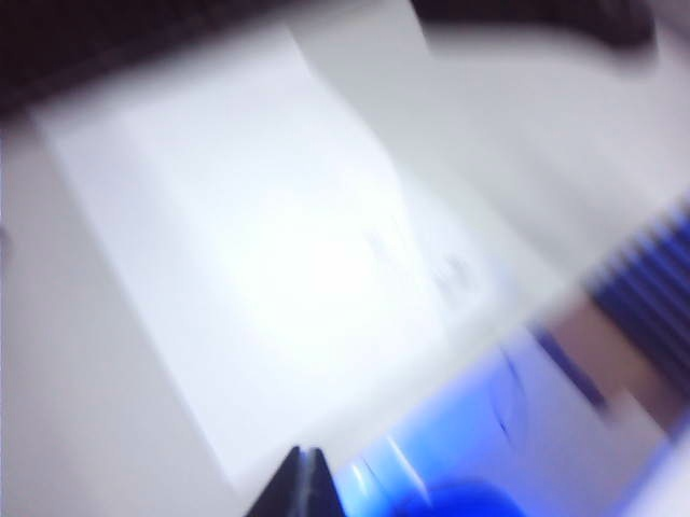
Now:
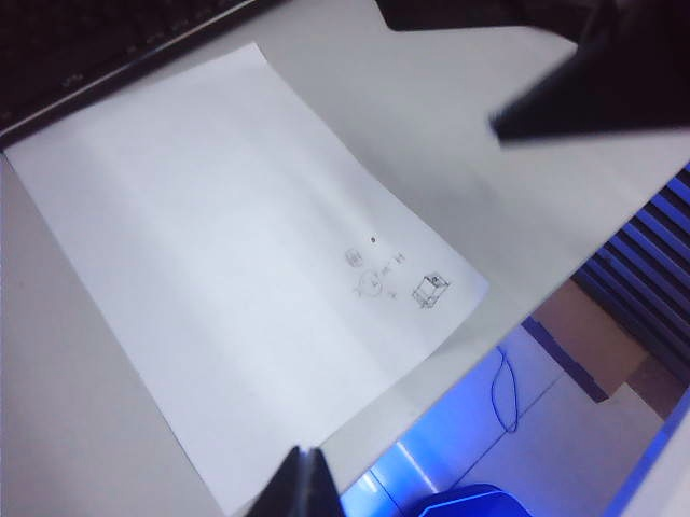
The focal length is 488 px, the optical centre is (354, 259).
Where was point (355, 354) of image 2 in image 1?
[372, 339]
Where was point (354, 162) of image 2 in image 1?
[380, 148]
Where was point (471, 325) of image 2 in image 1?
[490, 319]
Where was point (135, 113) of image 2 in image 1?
[165, 85]
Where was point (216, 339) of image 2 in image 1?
[234, 314]
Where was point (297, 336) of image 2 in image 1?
[314, 317]
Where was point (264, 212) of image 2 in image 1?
[288, 192]
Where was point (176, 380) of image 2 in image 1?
[192, 352]
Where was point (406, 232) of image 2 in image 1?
[430, 221]
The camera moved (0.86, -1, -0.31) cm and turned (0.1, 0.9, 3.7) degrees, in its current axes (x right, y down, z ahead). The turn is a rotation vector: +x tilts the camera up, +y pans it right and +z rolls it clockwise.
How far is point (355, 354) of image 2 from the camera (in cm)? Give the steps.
Match in image 1: (372, 339)
Lens distortion: small
Corrected for the turn = (372, 339) rotated by (-0.1, -0.9, -3.7) degrees = (369, 339)
Disparity in y = 339 - 354 = -15 px
Pixels from centre = 339 - 259 = 80 px
Depth = (focal length · move down - pixels from centre · move ahead) / disparity = (488 · (-1) - 80 · (-0.31)) / (-15) = (-488 - (-24.8)) / (-15) = -463.2 / (-15) = 30.9 cm
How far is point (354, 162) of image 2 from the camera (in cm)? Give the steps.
Match in image 1: (380, 148)
Lens distortion: small
Corrected for the turn = (380, 148) rotated by (-0.1, -0.9, -3.7) degrees = (365, 148)
Disparity in y = 148 - 162 = -14 px
Pixels from centre = 148 - 259 = -111 px
Depth = (focal length · move down - pixels from centre · move ahead) / disparity = (488 · (-1) - (-111) · (-0.31)) / (-14) = (-488 - 34.41) / (-14) = -522.41 / (-14) = 37.3 cm
